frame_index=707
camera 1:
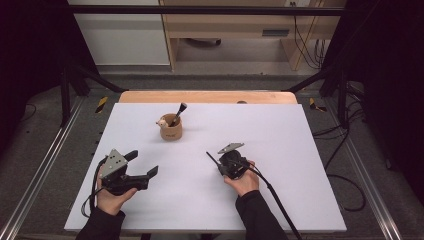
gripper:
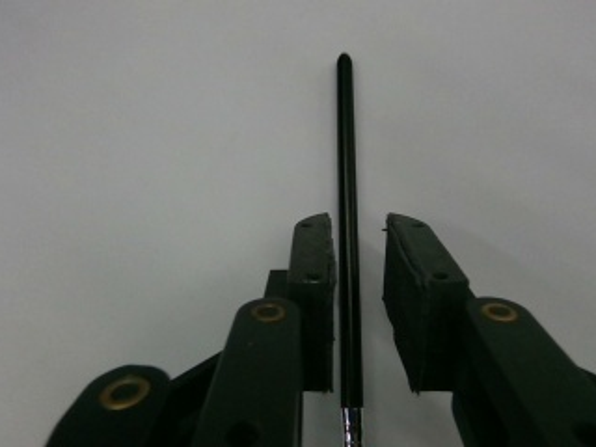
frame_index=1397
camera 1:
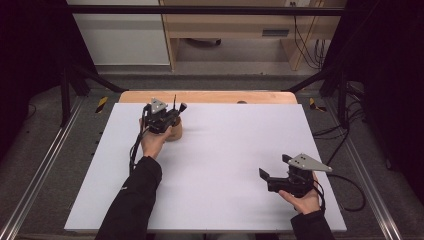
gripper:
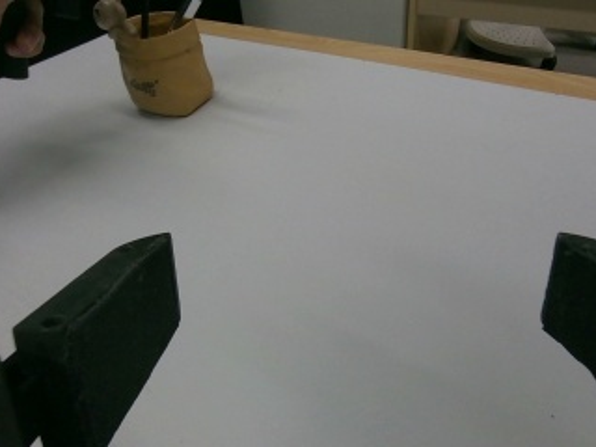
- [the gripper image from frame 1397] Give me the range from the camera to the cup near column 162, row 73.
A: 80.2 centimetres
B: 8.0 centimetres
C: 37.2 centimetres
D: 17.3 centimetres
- C: 37.2 centimetres
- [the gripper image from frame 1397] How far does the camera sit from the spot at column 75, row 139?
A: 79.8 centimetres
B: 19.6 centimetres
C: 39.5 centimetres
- C: 39.5 centimetres
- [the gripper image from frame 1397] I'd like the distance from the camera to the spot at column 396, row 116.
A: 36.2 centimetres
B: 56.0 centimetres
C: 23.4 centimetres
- A: 36.2 centimetres
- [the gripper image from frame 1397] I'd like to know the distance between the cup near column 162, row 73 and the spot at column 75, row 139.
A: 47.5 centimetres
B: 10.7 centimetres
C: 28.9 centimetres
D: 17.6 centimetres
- B: 10.7 centimetres
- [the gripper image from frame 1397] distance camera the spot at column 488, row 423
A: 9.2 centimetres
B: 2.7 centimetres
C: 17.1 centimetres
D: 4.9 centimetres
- C: 17.1 centimetres
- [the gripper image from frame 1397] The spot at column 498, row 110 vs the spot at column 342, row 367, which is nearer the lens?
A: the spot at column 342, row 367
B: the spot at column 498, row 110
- A: the spot at column 342, row 367
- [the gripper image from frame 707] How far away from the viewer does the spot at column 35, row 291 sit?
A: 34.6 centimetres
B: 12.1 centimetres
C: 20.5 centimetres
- B: 12.1 centimetres
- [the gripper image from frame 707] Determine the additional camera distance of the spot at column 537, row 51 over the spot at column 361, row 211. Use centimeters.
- 2.9 centimetres
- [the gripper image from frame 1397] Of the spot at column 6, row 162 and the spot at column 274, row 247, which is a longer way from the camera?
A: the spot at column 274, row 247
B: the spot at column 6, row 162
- B: the spot at column 6, row 162
